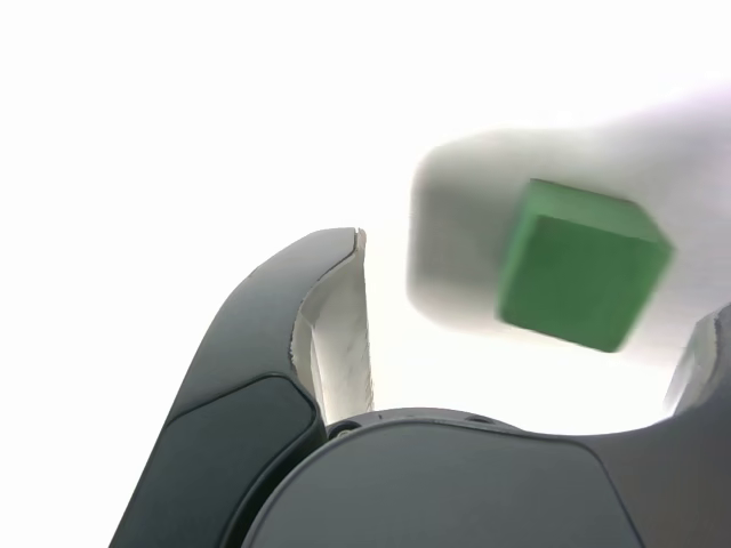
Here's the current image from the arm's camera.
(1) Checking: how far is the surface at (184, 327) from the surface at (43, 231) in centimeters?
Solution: 9.2
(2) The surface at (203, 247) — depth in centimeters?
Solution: 21.4
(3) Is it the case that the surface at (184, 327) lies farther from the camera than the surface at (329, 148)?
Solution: Yes
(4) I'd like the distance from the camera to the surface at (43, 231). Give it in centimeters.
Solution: 24.0
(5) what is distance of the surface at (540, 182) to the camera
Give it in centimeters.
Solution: 15.4
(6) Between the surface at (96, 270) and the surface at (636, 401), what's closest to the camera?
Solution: surface at (636, 401)
